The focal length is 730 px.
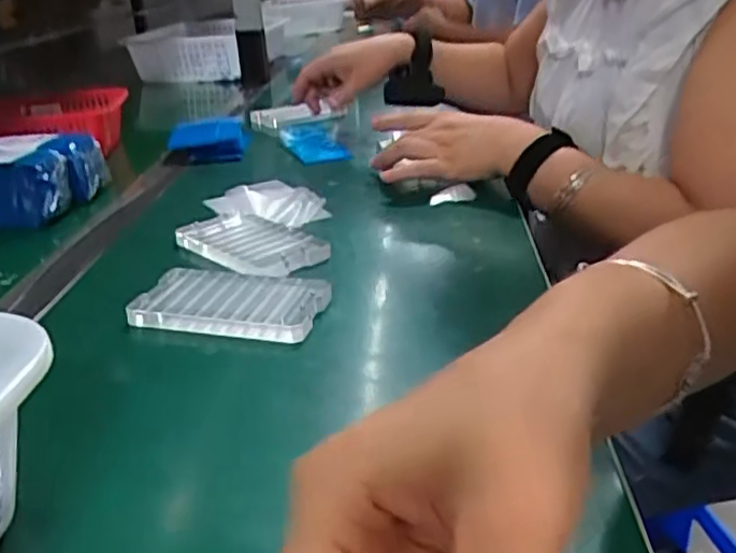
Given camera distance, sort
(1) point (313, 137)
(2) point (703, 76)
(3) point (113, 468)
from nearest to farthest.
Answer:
(3) point (113, 468), (2) point (703, 76), (1) point (313, 137)

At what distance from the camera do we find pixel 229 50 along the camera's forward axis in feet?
3.808

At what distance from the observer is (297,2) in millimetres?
1597

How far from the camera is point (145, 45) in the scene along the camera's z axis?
117.1 centimetres

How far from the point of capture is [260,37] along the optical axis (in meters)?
1.259

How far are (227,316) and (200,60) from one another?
86.2 cm

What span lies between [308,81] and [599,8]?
12.92 inches

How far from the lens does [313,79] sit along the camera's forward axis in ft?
2.811

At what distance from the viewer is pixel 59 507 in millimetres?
331

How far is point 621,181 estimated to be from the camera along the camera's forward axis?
617 millimetres

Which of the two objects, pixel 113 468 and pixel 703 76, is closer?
pixel 113 468

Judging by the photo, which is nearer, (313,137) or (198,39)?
(313,137)

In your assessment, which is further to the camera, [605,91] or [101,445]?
[605,91]

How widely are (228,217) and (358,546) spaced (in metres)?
0.467

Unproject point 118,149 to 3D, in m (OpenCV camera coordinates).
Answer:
(-0.300, -0.153, 0.871)

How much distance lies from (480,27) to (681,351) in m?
1.177

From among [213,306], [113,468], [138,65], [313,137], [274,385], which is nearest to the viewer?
[113,468]

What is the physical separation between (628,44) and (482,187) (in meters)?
0.168

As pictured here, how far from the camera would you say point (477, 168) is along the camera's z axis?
26.43 inches

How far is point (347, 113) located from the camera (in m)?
0.884

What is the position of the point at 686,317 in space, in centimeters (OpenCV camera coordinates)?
(11.5, 1.5, 26.7)

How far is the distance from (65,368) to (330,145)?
48.6 cm

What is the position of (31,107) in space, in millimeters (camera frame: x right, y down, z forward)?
(-407, -205, 873)
